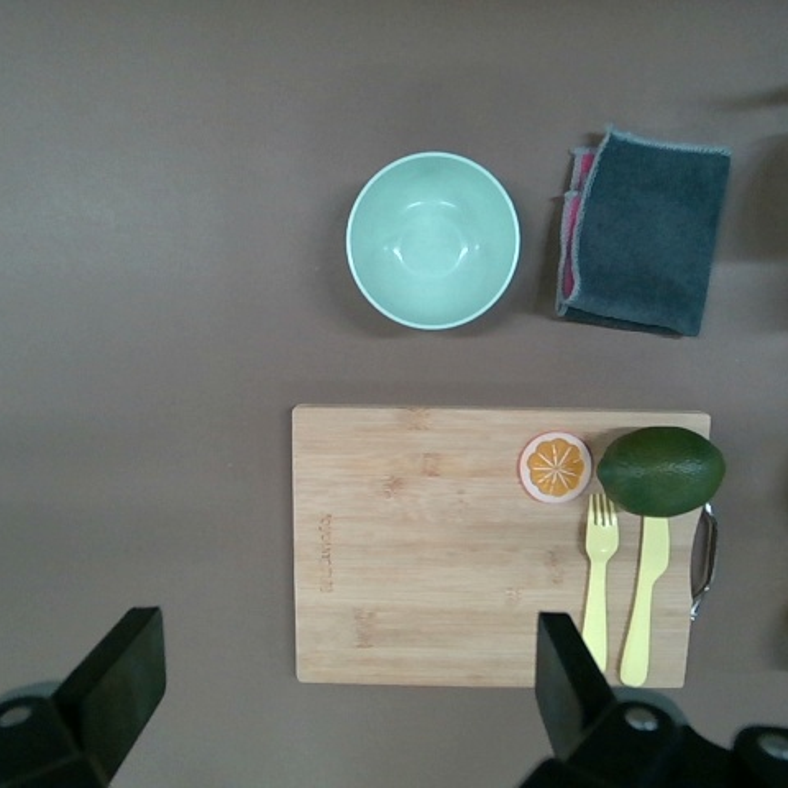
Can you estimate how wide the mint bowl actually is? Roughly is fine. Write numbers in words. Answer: One hundred twenty-one millimetres
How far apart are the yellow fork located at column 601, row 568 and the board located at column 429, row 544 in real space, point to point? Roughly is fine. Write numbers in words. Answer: One hundred forty-one millimetres
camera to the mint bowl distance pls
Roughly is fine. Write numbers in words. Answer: Four hundred seventy-eight millimetres
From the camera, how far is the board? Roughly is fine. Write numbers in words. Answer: Five hundred seventeen millimetres
